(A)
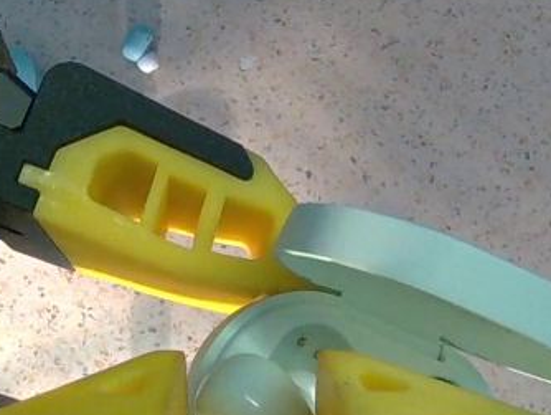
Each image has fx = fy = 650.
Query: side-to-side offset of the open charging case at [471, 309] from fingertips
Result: right by 0.027 m
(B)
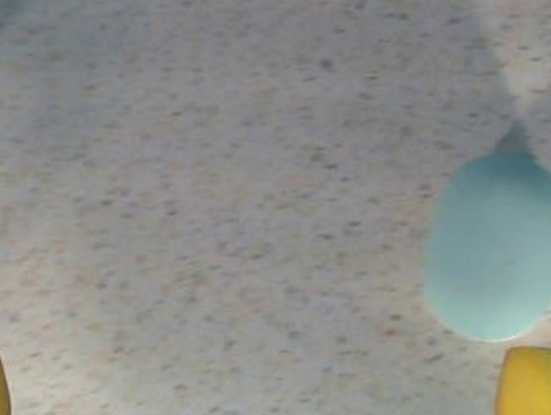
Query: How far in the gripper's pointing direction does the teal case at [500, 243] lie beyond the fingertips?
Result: around 0.108 m
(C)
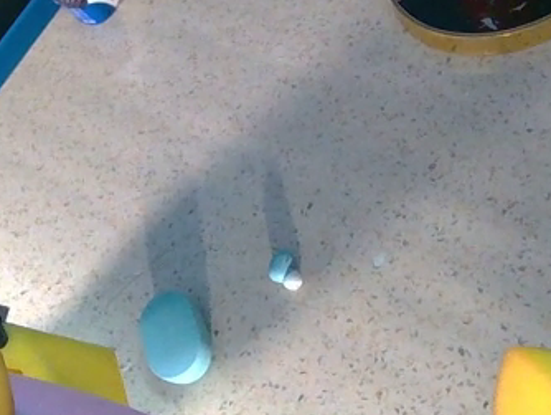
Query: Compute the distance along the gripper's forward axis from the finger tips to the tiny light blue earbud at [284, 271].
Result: around 0.267 m
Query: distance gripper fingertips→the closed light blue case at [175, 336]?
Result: around 0.332 m
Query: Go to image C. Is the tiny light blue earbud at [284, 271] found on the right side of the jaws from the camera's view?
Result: yes
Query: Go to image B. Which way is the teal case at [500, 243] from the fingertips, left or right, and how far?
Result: right by 0.084 m
